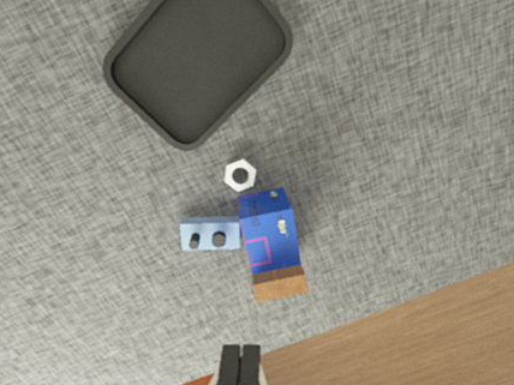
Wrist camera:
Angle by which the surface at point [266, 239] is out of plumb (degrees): 90°
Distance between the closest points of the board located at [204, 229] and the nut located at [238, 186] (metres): 0.039 meters
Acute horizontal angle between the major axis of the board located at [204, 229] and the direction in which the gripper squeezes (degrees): 2°
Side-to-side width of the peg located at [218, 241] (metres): 0.018 meters
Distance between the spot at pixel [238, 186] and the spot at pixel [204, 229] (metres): 0.066 meters
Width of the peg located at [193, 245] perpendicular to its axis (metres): 0.012 meters
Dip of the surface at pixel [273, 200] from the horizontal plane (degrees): 90°
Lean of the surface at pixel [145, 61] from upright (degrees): 90°
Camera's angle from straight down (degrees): 20°
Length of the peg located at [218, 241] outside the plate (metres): 0.009 meters
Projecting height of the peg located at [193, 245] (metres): 0.020 meters
